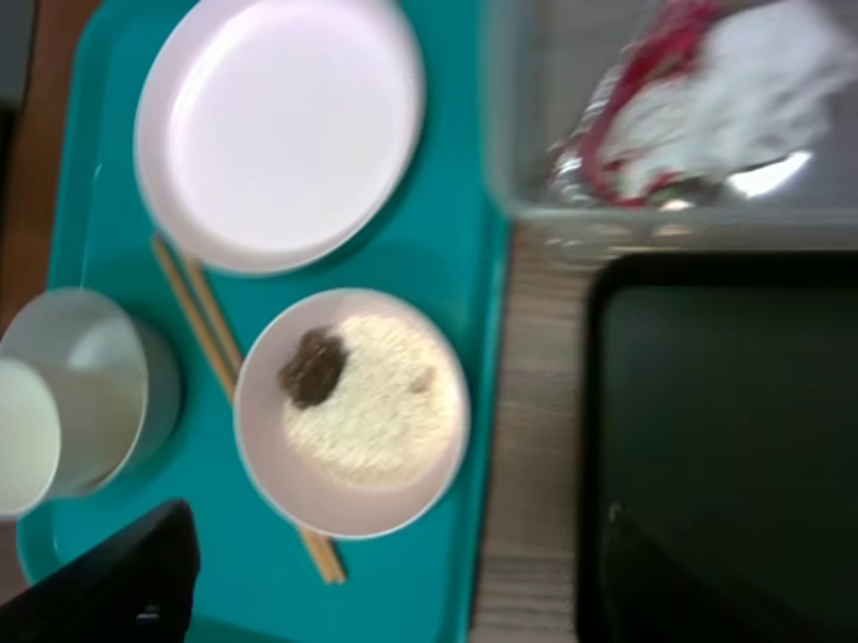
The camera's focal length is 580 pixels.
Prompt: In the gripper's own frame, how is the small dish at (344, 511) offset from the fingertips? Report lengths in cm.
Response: left: 2.8, down: 14.2, forward: 15.7

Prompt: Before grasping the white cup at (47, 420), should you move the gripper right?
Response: No

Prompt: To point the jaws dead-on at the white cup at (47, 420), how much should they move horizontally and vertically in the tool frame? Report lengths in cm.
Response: left: 17.5, down: 9.3

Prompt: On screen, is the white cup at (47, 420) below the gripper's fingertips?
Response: No

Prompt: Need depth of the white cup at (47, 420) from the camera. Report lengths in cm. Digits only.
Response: 28.6

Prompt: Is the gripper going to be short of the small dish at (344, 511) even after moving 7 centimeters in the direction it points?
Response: Yes

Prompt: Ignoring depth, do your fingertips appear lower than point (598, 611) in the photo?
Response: No

